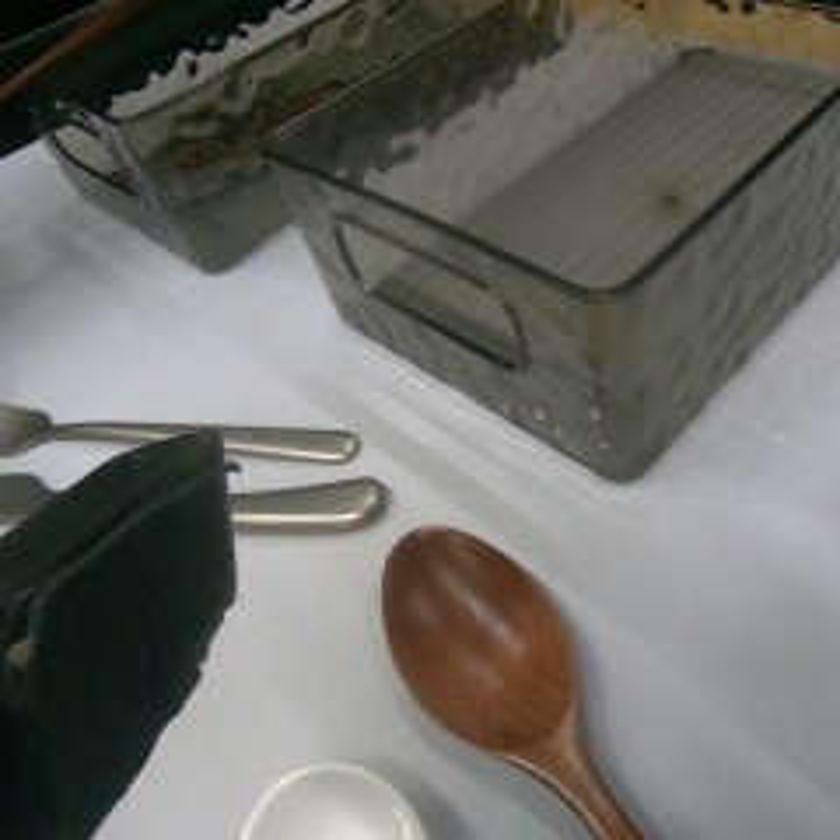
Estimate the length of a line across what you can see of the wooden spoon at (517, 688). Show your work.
Real size ≈ 3.6 cm
Opposite edges: (441, 727), (576, 660)
Size in the image = √((576 - 441)² + (727 - 660)²) = 151 px
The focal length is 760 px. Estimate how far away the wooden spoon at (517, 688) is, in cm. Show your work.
Distance from the camera = focal length · real size / size in the image = 760 · 3.6 / 151 = 18.1 cm
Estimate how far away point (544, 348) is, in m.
0.21
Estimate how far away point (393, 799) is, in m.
0.17
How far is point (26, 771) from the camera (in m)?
0.06
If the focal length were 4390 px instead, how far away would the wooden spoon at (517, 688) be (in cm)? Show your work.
Distance from the camera = focal length · real size / size in the image = 4390 · 3.6 / 151 = 104.7 cm
